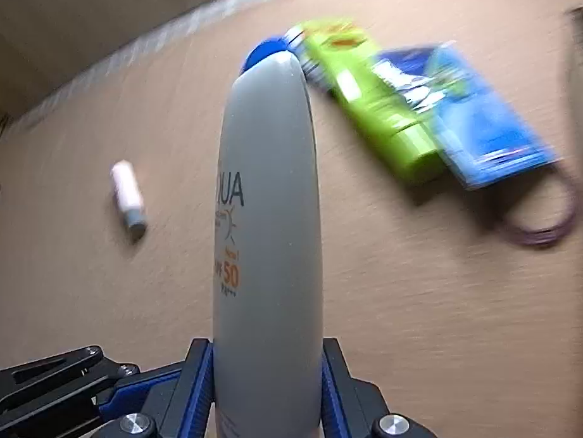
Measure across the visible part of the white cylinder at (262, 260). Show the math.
Actual size ≈ 3.0 cm
Edge pixels: (214, 260), (321, 260)
Size in pixels = 321 − 214 = 107 px
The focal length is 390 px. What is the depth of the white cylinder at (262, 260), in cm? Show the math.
Depth = focal length × actual size ÷ size in pixels = 390 × 3.0 ÷ 107 = 10.9 cm
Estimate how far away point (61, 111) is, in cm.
47.7
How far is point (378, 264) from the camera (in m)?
0.192
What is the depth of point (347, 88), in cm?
20.8
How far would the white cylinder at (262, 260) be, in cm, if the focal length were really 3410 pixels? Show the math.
Depth = focal length × actual size ÷ size in pixels = 3410 × 3.0 ÷ 107 = 95.6 cm
